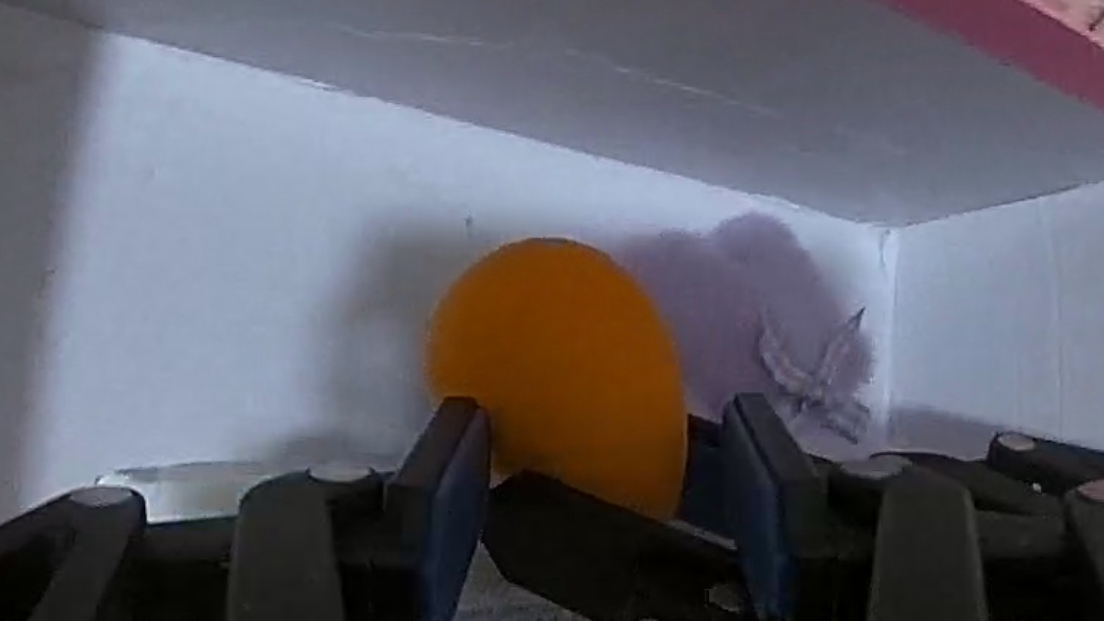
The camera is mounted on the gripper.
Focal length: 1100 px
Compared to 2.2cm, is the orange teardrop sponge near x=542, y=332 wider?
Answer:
Yes.
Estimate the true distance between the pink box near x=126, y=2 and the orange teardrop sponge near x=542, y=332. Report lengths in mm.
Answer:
87
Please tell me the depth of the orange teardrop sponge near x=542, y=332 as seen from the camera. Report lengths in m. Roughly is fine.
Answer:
0.16
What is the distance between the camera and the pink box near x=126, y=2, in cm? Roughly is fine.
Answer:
17
